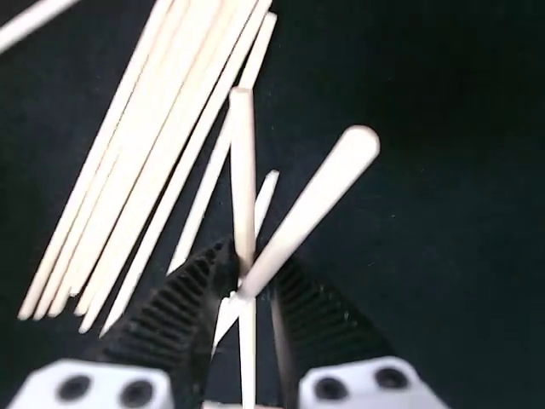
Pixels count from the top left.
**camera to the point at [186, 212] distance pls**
roughly 18.7 cm

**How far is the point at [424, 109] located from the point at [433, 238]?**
roughly 6.2 cm

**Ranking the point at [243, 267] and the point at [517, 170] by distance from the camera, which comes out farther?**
the point at [517, 170]

